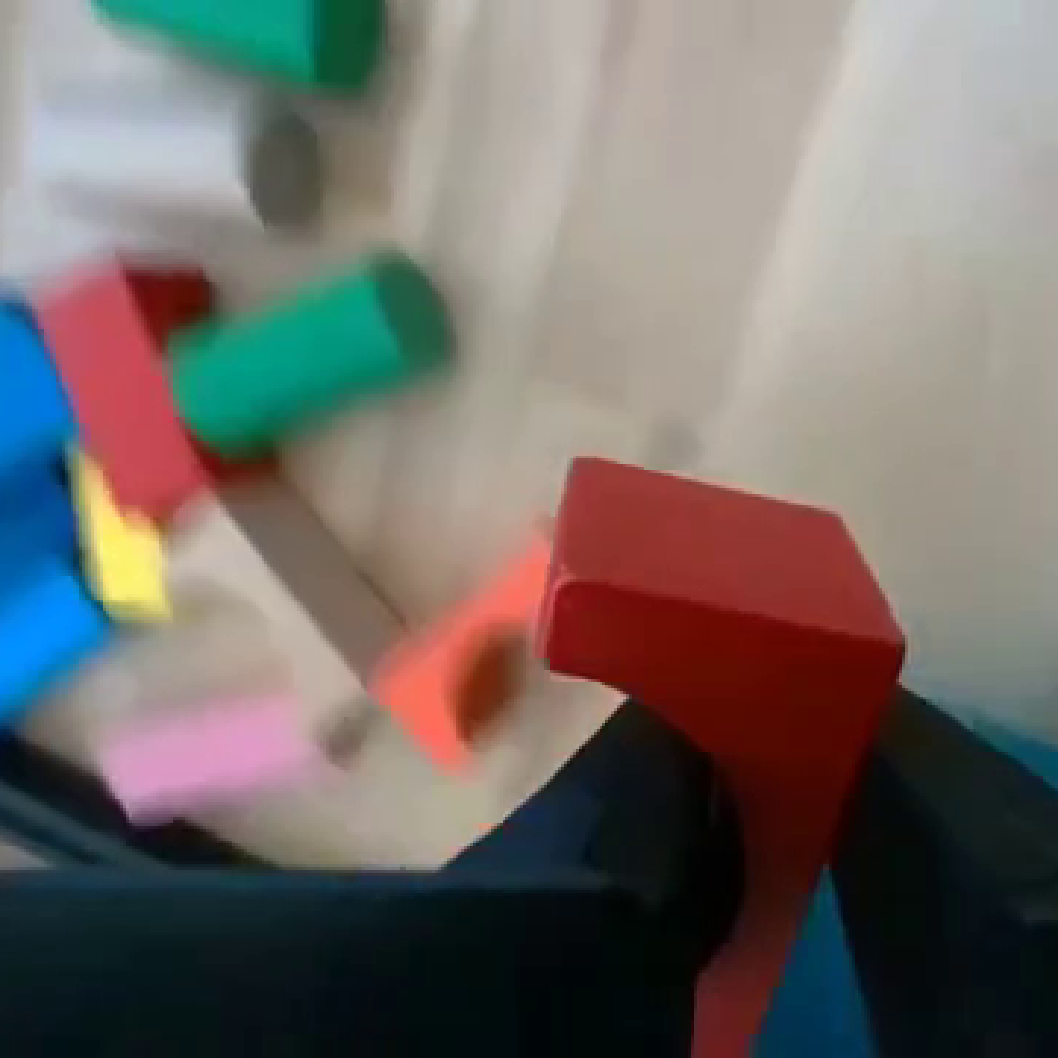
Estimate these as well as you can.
With pixel x increasing to the right, is the image centre's x minus the green cylinder at column 268, row 368's x-coordinate positive or negative?
Answer:
Positive.
Should someone behind the camera, looking the same way, grab the green cylinder at column 268, row 368 with their left or right hand if they want to reach across their body?
Answer:
Right.
